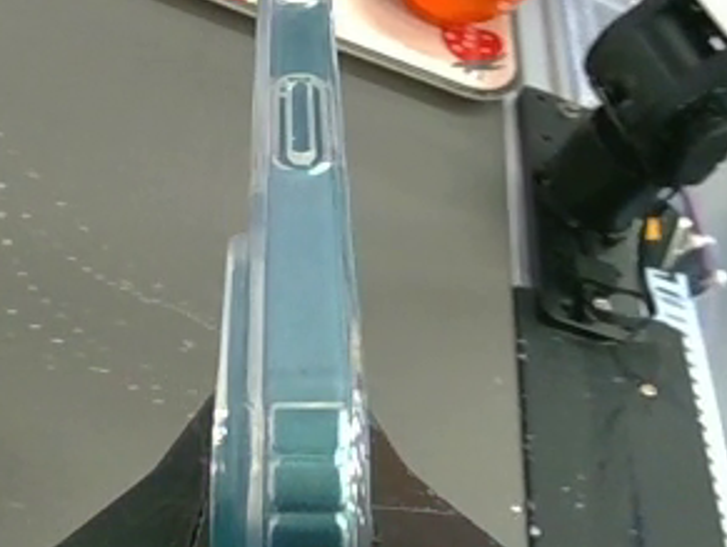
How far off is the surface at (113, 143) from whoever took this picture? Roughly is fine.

I'd say 50 cm.

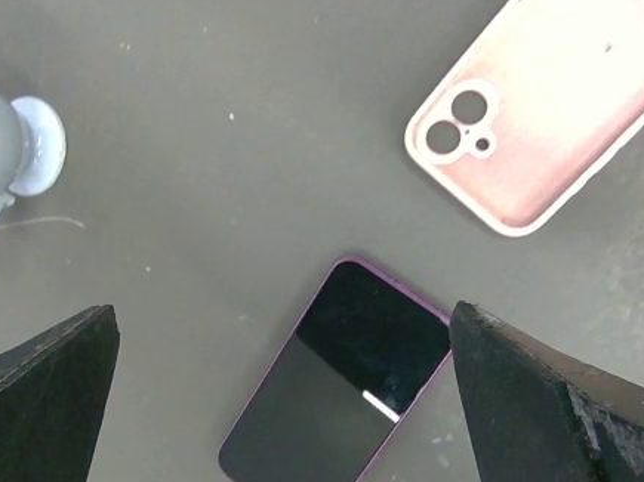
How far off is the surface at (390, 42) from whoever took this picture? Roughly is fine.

I'd say 29 cm.

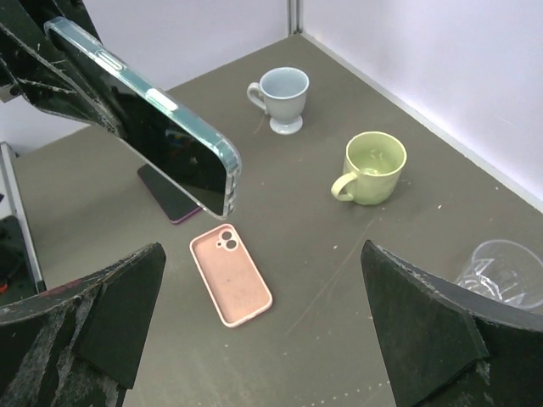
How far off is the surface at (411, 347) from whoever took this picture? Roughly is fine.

I'd say 10 cm.

